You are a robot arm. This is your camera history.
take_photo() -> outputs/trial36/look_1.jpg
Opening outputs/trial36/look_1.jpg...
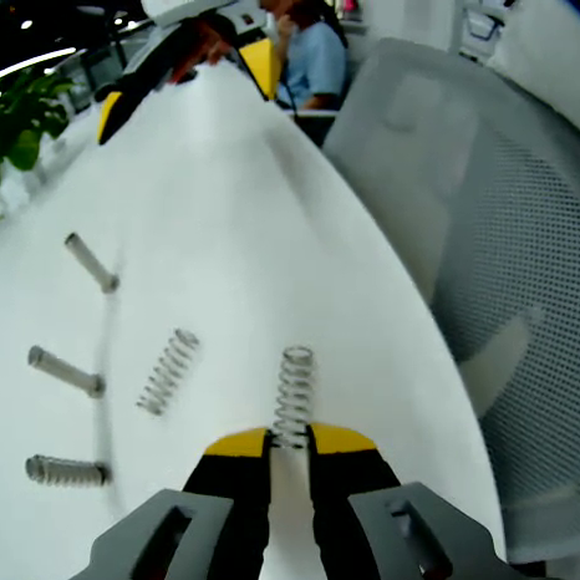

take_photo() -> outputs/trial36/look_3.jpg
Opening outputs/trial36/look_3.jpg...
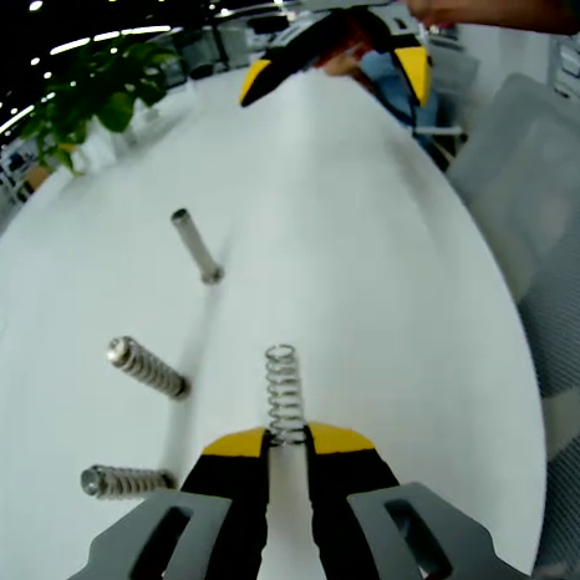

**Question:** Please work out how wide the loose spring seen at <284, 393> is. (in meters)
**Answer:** ~0.017 m.

